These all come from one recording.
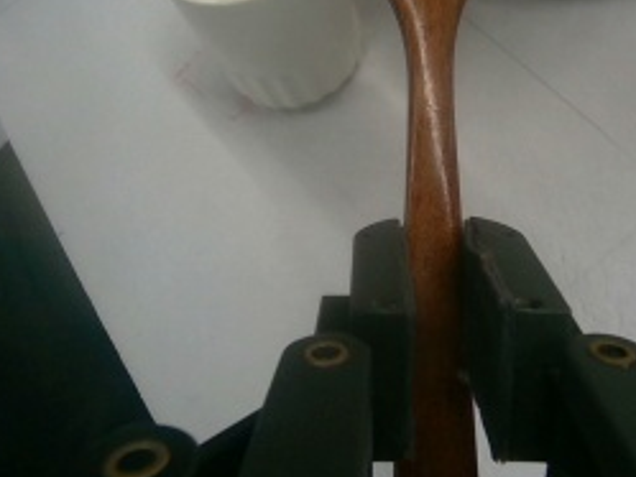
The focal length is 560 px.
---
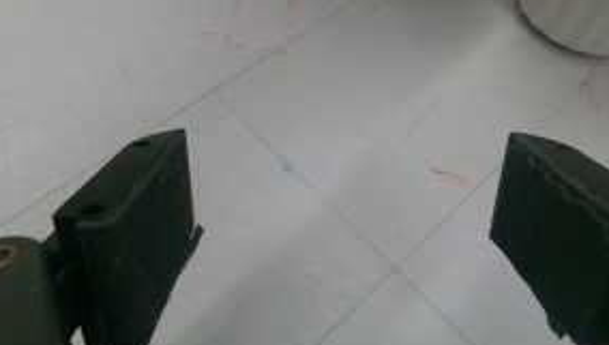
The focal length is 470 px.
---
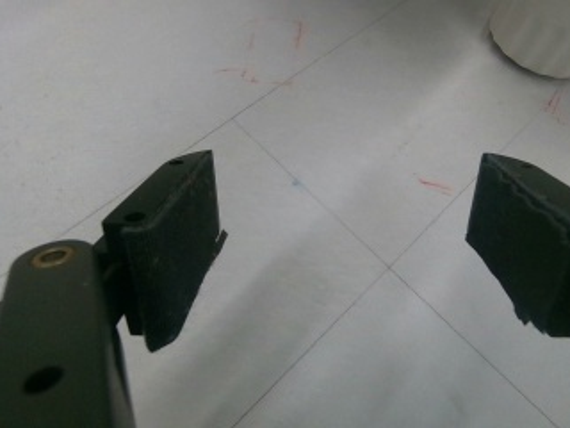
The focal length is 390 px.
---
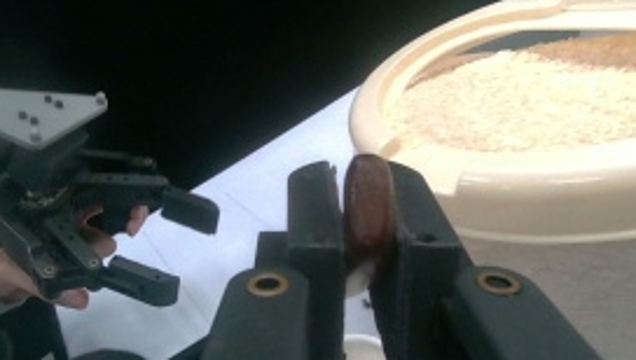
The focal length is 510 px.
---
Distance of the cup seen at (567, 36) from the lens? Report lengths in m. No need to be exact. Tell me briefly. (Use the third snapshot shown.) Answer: Looks like 0.15 metres.
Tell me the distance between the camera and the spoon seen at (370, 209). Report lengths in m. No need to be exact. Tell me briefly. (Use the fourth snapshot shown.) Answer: Roughly 0.09 metres from the viewpoint.
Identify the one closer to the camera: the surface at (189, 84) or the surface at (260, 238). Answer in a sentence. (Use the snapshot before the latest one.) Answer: The surface at (260, 238) is closer to the camera.
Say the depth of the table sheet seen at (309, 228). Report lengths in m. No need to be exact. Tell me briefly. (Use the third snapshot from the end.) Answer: Depth: 0.15 metres.
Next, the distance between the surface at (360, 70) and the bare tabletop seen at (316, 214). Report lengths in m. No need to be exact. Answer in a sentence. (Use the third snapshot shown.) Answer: That's roughly 0.08 metres.
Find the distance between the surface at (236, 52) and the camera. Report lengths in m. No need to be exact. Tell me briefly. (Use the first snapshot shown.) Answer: 0.21 metres or so.
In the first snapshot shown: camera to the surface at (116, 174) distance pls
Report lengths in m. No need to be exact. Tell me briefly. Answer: Maybe 0.26 metres.
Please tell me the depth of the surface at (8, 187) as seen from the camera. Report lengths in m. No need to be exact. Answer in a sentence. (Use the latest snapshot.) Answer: It's about 0.30 metres away.
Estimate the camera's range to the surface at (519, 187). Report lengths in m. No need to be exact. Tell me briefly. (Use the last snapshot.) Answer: About 0.17 metres.
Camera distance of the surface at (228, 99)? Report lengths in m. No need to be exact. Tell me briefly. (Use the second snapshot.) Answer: Around 0.17 metres.
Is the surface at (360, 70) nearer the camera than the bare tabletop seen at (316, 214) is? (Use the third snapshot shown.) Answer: nope
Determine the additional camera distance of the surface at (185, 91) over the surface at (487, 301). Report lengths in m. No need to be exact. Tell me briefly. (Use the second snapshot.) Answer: Around 0.03 metres deeper.
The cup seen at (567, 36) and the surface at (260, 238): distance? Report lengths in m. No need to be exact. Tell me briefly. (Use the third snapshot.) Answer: Approximately 0.15 metres.
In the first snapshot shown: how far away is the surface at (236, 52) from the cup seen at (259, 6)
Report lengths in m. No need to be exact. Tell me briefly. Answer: 0.03 metres or so.
